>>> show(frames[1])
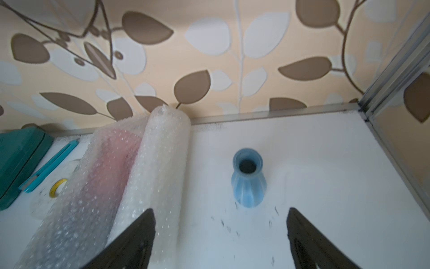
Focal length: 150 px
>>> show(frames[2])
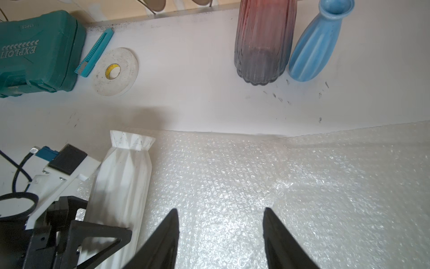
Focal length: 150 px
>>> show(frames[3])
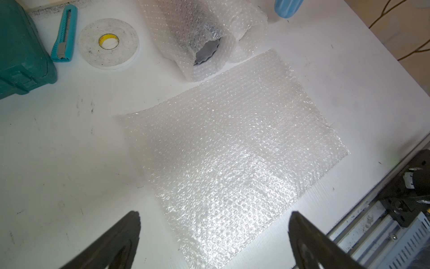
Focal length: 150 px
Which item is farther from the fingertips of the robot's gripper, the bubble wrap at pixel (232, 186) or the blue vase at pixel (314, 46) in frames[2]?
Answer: the blue vase
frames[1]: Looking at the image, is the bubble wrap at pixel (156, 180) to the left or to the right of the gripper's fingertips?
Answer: left
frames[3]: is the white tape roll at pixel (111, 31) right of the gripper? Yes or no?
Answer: no
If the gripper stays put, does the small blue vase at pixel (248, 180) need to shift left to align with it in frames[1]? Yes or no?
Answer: yes
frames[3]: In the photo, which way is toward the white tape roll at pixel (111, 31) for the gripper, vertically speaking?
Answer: up
